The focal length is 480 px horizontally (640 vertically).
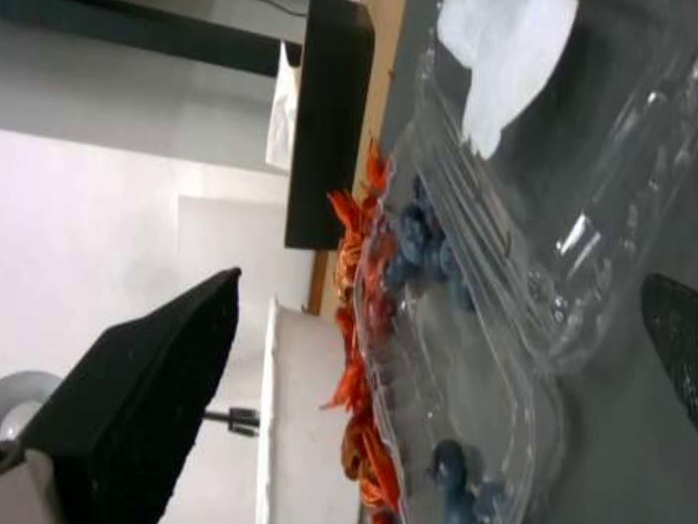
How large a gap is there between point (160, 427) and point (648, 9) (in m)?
0.165

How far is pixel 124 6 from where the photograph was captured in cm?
84.2

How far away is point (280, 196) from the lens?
2.763 feet

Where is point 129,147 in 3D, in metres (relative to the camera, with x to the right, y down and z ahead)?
(-0.351, -0.139, 0.812)

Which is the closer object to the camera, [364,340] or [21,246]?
[364,340]

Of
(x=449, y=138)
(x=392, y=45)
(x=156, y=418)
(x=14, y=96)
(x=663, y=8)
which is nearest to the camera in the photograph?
(x=156, y=418)

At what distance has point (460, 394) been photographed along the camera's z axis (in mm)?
265

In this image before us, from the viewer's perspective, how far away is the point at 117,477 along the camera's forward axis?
0.079 meters

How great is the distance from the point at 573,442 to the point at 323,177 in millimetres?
465

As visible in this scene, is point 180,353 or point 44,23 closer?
point 180,353

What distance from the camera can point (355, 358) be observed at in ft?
1.220

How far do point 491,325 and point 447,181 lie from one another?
0.276 ft

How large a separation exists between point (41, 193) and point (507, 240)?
81.7cm

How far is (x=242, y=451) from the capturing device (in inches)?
45.04

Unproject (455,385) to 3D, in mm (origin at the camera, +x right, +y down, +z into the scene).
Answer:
(62, 53, 272)

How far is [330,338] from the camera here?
49.0cm

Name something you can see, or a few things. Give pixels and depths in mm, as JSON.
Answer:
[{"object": "open lid", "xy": [555, 150], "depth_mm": 193}]

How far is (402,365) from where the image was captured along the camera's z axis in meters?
0.350
